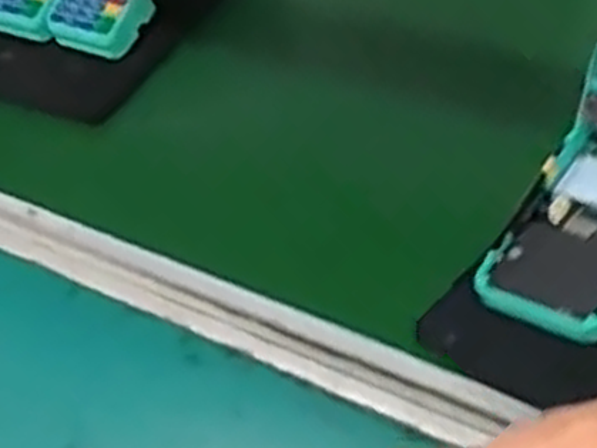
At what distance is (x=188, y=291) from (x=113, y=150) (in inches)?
7.88

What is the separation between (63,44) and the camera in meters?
0.799

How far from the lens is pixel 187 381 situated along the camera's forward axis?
23.32 inches

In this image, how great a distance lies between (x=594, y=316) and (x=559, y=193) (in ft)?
0.302

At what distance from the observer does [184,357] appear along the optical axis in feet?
1.923

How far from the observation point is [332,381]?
1.785ft

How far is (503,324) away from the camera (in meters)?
0.524

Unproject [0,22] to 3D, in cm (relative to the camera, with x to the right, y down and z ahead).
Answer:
(-22.3, -15.0, 83.2)

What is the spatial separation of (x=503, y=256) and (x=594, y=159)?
0.091 m

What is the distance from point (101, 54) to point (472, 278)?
0.368 m

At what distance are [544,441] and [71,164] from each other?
44.5 cm

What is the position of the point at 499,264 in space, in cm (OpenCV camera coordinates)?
(10.5, 2.1, 53.6)

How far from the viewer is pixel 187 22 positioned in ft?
2.639

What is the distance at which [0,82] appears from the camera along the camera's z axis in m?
0.797

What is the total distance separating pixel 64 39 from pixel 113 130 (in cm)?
9.4

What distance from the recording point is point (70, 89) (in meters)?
0.804

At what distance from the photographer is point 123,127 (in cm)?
75.3

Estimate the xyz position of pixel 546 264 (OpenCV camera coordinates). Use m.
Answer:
(0.130, 0.021, 0.536)
